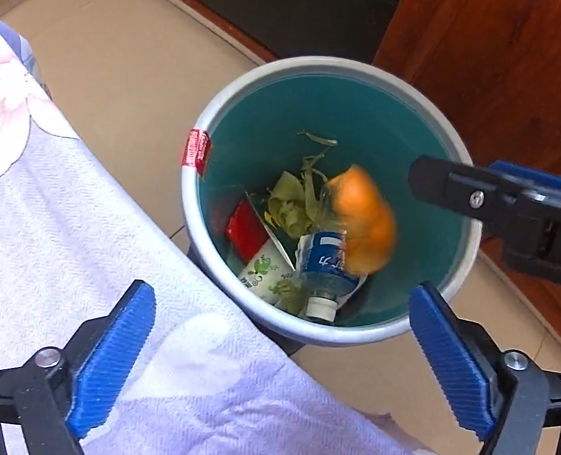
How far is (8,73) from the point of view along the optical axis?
19.0cm

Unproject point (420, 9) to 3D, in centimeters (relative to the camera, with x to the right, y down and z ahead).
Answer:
(18.8, -28.5, 38.7)

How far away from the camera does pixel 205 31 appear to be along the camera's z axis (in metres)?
0.835

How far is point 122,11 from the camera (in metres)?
0.833

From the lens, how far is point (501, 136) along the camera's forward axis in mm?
442

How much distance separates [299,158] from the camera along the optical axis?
414 millimetres

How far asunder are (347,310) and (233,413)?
259 mm

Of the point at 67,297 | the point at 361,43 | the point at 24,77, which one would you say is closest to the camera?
the point at 67,297

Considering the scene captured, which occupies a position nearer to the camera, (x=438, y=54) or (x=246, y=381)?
(x=246, y=381)

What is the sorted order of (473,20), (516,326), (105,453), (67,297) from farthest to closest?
(516,326) → (473,20) → (67,297) → (105,453)

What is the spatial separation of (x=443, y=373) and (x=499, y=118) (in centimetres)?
47.4

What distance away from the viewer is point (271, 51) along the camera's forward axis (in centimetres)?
70.5

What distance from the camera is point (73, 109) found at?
72.3 cm

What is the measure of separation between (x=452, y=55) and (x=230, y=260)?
408 mm

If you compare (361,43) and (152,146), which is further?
(152,146)

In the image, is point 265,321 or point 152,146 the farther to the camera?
point 152,146

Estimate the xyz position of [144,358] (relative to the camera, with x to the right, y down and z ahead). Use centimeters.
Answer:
(-6.3, 6.2, 15.1)

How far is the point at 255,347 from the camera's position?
0.525ft

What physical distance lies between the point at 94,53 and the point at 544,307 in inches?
49.03

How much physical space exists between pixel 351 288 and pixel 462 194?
267 mm

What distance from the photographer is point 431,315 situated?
93mm

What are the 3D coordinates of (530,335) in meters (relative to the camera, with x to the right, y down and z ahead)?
(0.596, 0.277, 0.684)

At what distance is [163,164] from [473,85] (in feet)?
1.962
